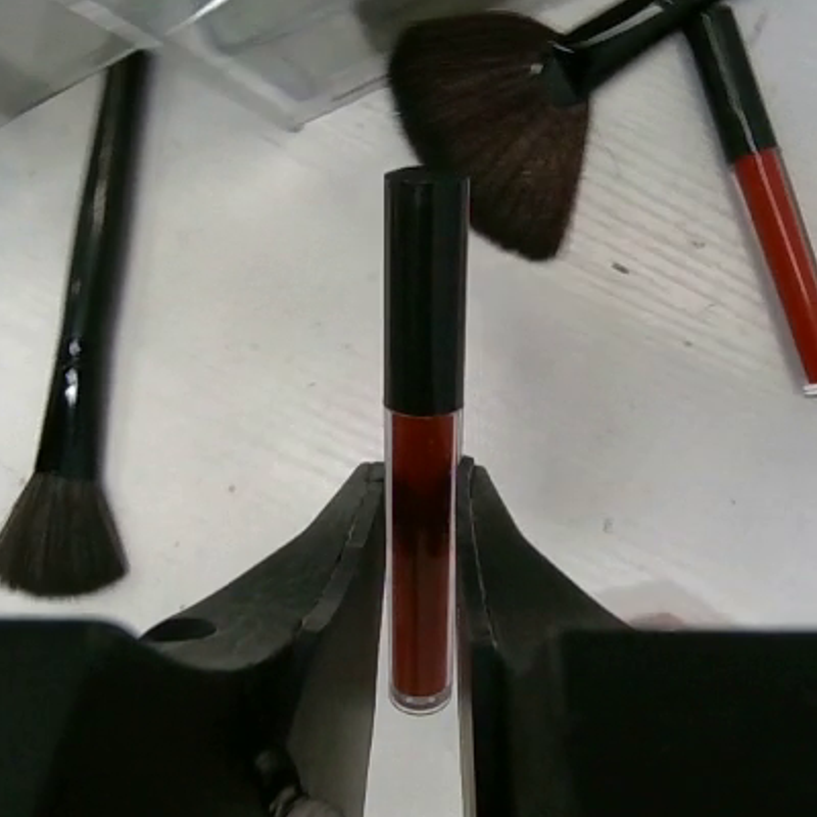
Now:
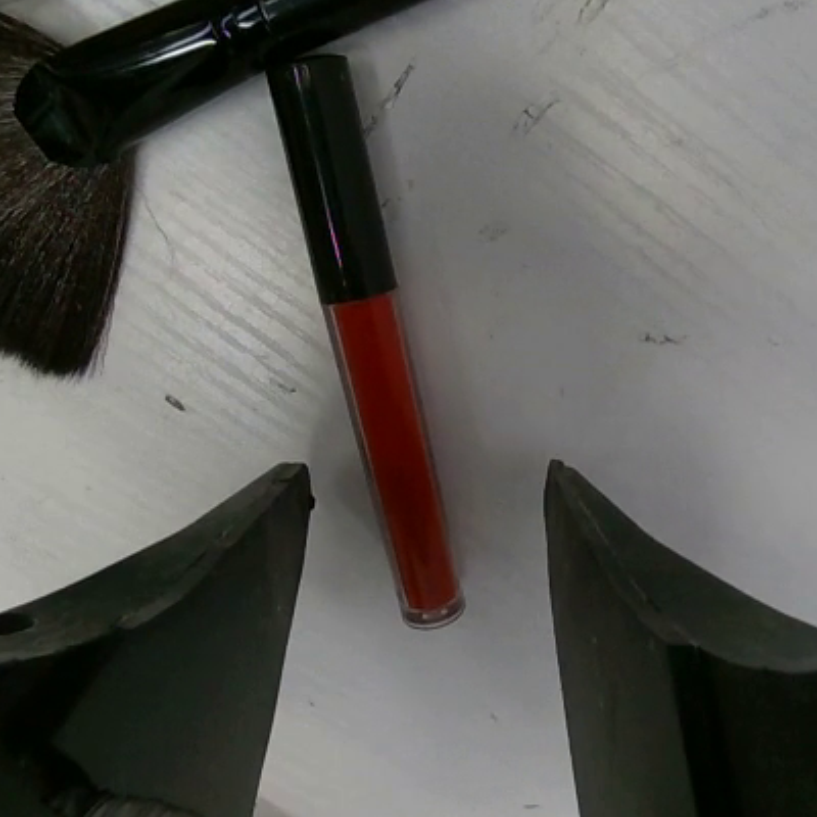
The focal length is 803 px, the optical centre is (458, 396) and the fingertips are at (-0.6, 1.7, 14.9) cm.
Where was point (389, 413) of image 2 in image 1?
[781, 230]
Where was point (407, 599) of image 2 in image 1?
[805, 375]
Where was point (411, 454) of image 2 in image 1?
[799, 263]
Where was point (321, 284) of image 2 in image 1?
[730, 152]
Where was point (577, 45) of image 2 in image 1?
out of view
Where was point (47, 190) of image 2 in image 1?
[547, 125]
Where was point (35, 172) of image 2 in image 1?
[541, 114]
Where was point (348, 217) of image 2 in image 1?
[744, 103]
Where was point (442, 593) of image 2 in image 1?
out of view
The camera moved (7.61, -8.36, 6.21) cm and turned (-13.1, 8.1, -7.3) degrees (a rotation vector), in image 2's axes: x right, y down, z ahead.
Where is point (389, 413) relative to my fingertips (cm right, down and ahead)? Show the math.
Match in image 1: (781, 230)
Lens distortion: small
With the camera's turn undone = (781, 230) rotated by (13.1, -8.1, 7.3) degrees = (703, 77)
Shift in y = 77 - 413 = -336 px
Pixels from centre = 77 - 396 = -319 px
Depth = (focal length * move down - pixels from centre * move ahead) / shift = (803 * (-8.36) - (-319) * 6.21) / (-336) = (-6713.08 - (-1980.99)) / (-336) = -4732.09 / (-336) = 14.1 cm
Right of the camera = (x - centre x) * depth / focal length = (389 - 458) * 14.1 / 803 = -1.2 cm
Down from the camera = (y - centre y) * depth / focal length = (413 - 396) * 14.1 / 803 = 0.3 cm
From the fingertips = (right, down, depth) - fingertips = (-1.2, 0.3, 14.1) - (-0.6, 1.7, 14.9) = (-0.6, -1.4, -0.8) cm
Would closing now pinch that exact spot? maybe
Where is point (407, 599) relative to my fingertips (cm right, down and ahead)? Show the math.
Match in image 1: (805, 375)
Lens distortion: small
With the camera's turn undone = (805, 375) rotated by (13.1, -8.1, 7.3) degrees = (696, 230)
Shift in y = 230 - 599 = -369 px
Pixels from centre = 230 - 396 = -166 px
Depth = (focal length * move down - pixels from centre * move ahead) / shift = (803 * (-8.36) - (-166) * 6.21) / (-369) = (-6713.08 - (-1030.86)) / (-369) = -5682.22 / (-369) = 15.4 cm
Right of the camera = (x - centre x) * depth / focal length = (407 - 458) * 15.4 / 803 = -1.0 cm
Down from the camera = (y - centre y) * depth / focal length = (599 - 396) * 15.4 / 803 = 3.9 cm
From the fingertips = (right, down, depth) - fingertips = (-1.0, 3.9, 15.4) - (-0.6, 1.7, 14.9) = (-0.4, 2.2, 0.5) cm
Would closing now pinch that exact spot? maybe
